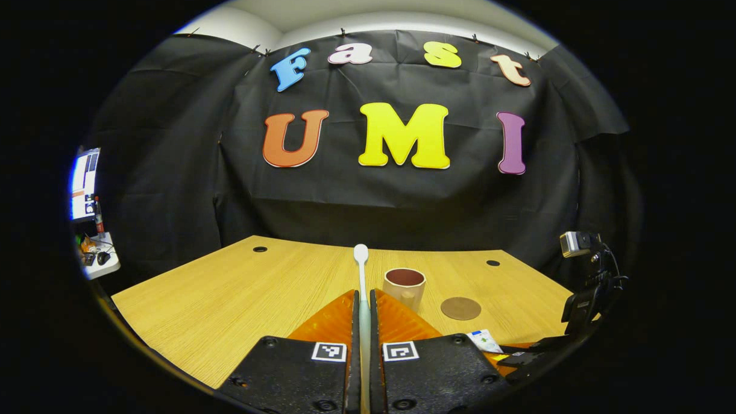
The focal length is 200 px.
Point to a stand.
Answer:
[598,279]

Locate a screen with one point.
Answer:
(85, 184)

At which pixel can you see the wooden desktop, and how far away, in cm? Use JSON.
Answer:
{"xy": [235, 304], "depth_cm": 26.3}

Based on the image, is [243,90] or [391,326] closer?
[391,326]

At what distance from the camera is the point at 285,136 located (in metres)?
0.691

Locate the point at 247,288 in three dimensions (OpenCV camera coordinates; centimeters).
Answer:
(-26.7, 20.4, 33.0)

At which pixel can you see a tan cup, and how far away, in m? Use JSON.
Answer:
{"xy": [404, 286], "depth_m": 0.271}

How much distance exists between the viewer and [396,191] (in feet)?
2.150

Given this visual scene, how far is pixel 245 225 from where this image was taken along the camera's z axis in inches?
28.78

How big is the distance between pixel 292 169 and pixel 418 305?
66.5cm

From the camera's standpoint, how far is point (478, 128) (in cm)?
60.7

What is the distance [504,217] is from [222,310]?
92.3cm

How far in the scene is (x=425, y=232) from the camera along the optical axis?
2.216 ft

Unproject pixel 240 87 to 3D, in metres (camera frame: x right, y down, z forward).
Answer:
(-0.623, -0.678, 0.609)

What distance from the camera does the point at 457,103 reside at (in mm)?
616

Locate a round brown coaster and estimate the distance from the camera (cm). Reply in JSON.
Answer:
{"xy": [461, 308], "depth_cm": 30.6}

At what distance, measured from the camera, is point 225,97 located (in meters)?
0.578

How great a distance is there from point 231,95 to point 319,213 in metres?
0.811

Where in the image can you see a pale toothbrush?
(361, 265)

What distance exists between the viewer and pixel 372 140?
0.660 metres

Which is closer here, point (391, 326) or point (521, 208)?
point (391, 326)

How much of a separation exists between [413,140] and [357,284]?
0.564 meters
